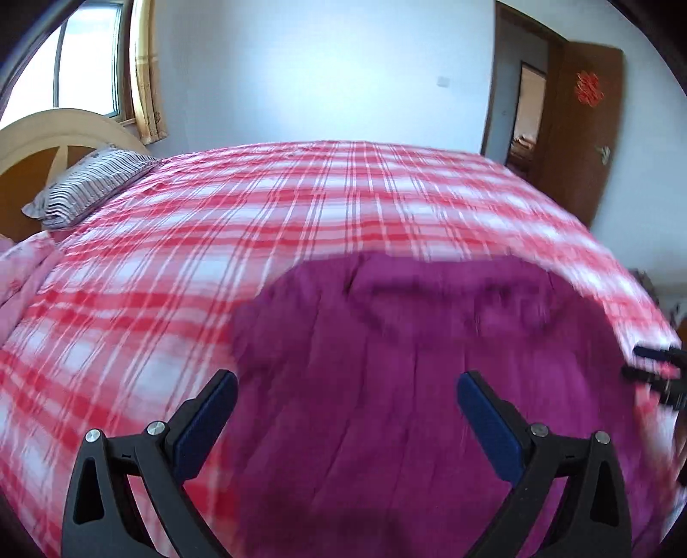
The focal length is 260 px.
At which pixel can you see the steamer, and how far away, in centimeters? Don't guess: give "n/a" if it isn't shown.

n/a

